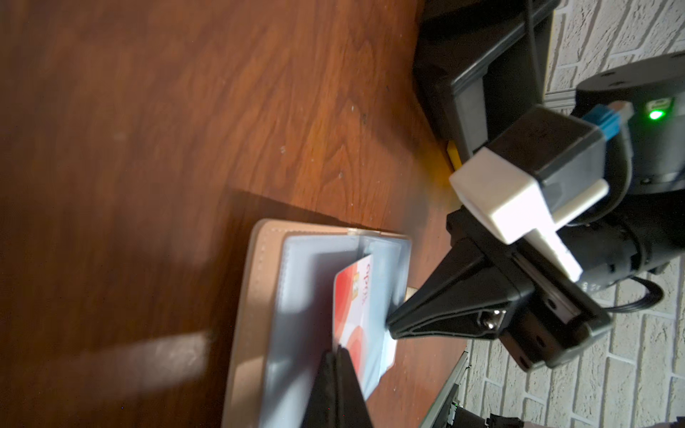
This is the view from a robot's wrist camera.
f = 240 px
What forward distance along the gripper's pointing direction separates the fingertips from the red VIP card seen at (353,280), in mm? 37 millimetres
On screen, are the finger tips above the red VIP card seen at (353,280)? no
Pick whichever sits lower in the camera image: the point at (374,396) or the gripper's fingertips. the point at (374,396)
